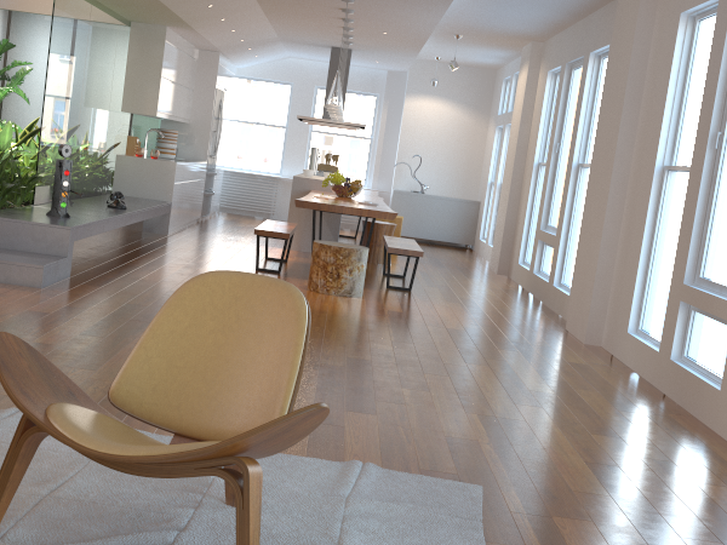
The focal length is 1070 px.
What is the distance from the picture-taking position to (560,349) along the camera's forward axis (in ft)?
24.6

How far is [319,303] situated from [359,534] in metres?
4.95

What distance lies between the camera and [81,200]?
33.6ft

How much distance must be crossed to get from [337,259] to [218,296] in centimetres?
549

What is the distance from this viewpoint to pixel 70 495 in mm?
3166

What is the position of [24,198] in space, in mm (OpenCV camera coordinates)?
(-2931, -645, 9203)

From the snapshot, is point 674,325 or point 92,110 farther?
point 92,110

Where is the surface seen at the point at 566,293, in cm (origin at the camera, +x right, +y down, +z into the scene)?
(175, 18, 936)

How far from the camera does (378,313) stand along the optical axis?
317 inches

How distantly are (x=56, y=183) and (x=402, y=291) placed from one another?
3204mm

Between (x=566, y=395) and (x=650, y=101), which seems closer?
(x=566, y=395)

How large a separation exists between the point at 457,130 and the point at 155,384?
1365 centimetres

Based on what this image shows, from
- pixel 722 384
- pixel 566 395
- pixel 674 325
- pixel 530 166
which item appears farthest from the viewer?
pixel 530 166

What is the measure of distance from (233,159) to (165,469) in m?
14.6

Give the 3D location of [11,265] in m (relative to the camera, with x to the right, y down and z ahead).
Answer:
(-2.31, -0.04, 6.97)

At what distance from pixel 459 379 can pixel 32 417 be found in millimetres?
3577

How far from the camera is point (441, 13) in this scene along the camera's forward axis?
32.3 feet

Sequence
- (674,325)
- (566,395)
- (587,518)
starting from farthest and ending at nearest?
(674,325)
(566,395)
(587,518)

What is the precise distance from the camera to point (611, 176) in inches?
307

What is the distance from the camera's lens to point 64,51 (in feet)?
30.3

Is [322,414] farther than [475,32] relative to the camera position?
No

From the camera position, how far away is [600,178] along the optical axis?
26.7 feet

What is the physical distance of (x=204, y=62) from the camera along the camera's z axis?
557 inches
